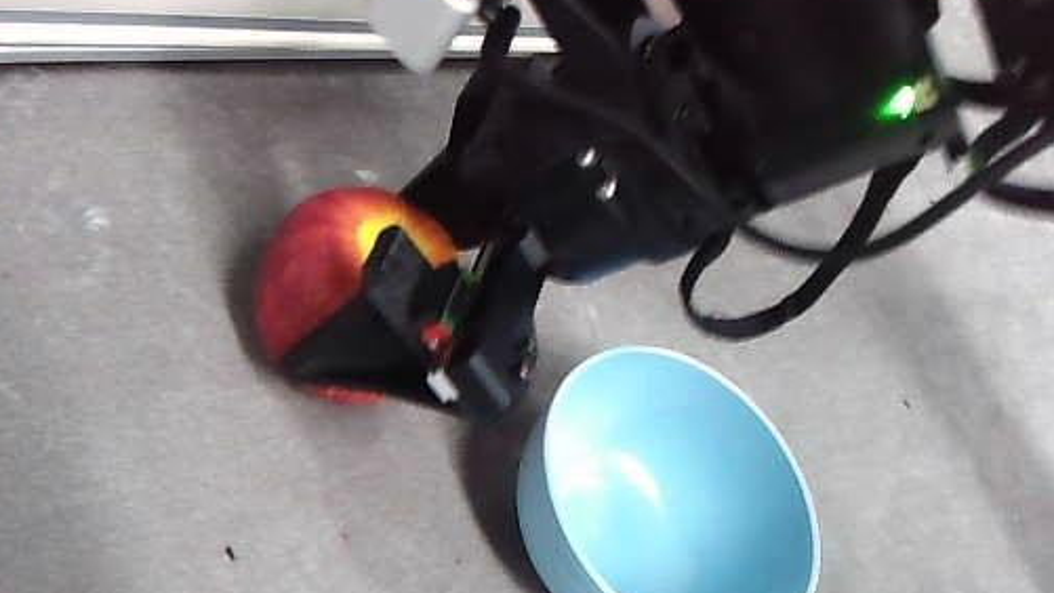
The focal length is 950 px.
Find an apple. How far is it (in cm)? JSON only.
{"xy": [322, 244], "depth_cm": 32.4}
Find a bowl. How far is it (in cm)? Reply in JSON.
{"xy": [663, 493], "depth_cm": 41.0}
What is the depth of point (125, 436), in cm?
32.9
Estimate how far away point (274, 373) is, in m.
0.365
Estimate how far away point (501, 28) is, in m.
0.327
